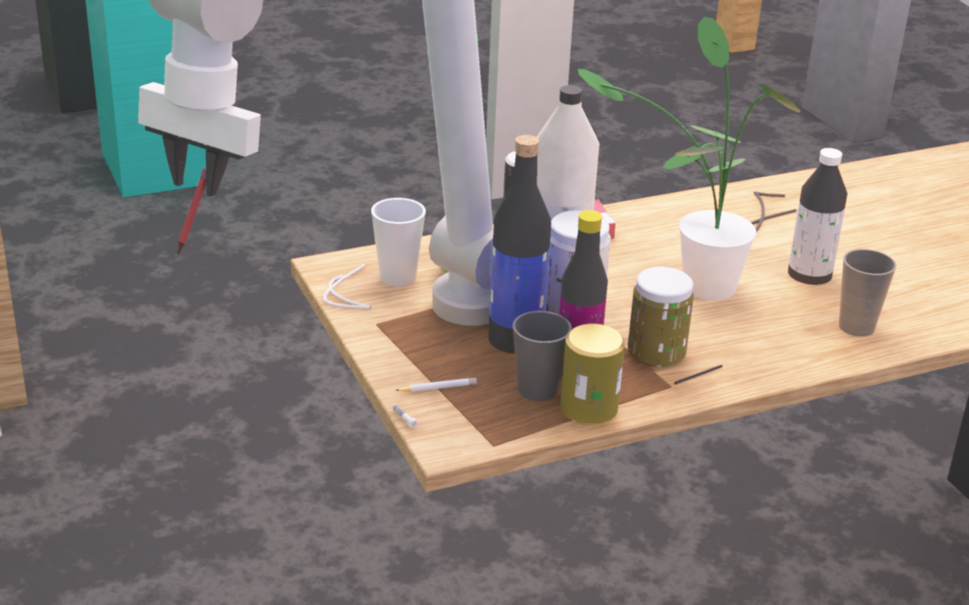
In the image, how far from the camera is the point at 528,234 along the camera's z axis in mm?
1901

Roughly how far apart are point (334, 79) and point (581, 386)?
319.5cm

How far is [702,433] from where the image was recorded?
10.674 ft

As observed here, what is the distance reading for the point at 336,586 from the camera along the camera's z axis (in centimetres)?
279.3

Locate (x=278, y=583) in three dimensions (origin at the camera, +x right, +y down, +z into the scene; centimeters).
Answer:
(-39.0, 53.3, 279.4)

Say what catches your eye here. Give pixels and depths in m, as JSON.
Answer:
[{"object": "bottle", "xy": [818, 222], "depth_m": 2.136}]

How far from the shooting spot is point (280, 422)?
323.0 cm

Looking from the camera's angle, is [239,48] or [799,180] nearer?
[799,180]

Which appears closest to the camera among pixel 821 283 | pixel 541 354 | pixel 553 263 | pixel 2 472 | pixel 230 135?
pixel 230 135

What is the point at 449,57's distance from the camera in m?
1.822

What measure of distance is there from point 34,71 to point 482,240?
128.04 inches

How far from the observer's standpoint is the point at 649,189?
4.259m

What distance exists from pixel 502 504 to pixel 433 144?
170.5 cm

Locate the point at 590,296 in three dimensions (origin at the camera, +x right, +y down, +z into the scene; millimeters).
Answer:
(136, -8, 1881)

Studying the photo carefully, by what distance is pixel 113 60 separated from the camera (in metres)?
3.879

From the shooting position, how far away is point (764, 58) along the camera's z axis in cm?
515.4

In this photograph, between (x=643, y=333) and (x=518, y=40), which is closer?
(x=643, y=333)

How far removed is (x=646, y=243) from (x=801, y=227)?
246 millimetres
